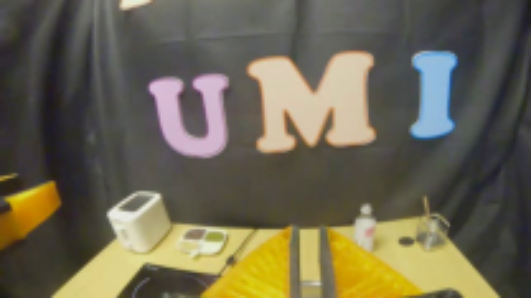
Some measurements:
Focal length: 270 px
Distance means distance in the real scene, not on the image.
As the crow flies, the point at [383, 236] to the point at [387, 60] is 0.631 meters.
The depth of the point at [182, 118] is 0.856 meters.
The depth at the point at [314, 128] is 0.773 meters.
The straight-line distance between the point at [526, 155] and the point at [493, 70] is 0.393 meters.
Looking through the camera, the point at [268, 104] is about 0.775 meters away.
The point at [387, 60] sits 0.673 meters from the camera.
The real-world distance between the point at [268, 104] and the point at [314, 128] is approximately 0.161 meters.
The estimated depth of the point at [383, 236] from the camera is 0.758 meters.
